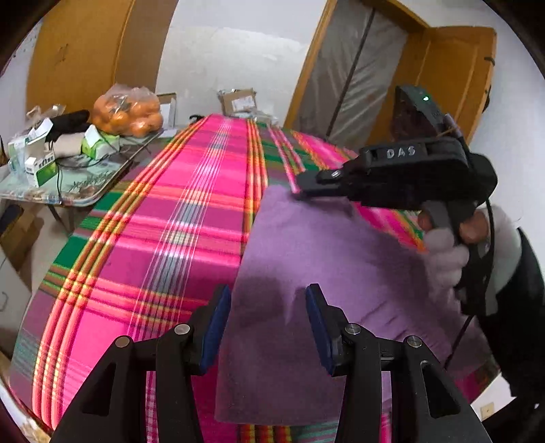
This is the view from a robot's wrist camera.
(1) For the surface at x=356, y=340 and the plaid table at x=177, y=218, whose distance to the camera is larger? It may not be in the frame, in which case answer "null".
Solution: the plaid table at x=177, y=218
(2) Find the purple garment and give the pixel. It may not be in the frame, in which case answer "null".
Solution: x=326, y=272
